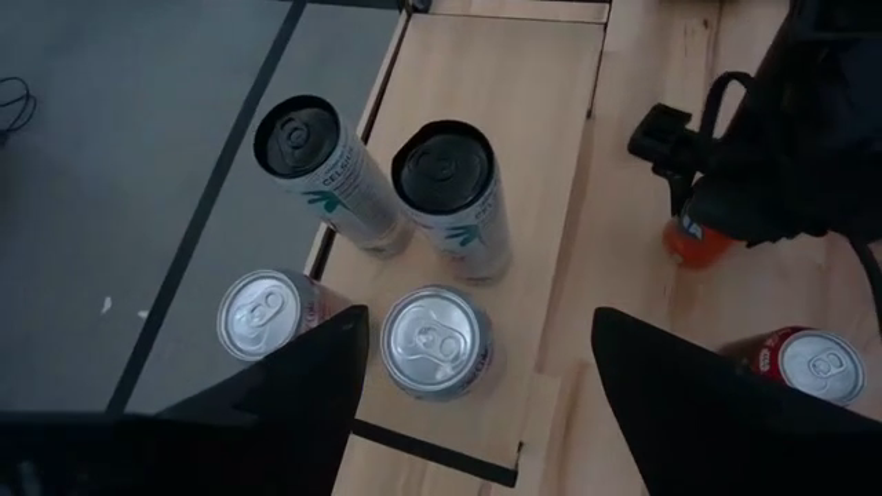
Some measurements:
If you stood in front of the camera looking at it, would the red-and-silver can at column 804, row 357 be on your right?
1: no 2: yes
1
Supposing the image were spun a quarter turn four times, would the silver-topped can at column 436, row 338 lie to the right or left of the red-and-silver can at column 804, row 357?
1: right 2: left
2
